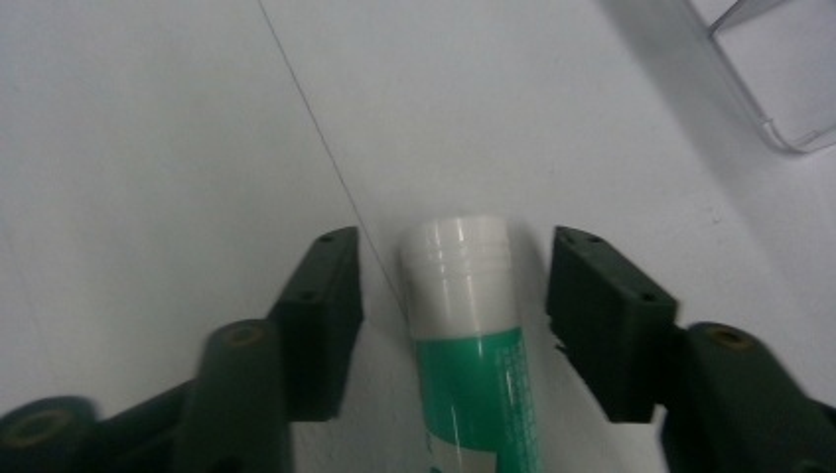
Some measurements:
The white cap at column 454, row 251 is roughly 22 mm across.
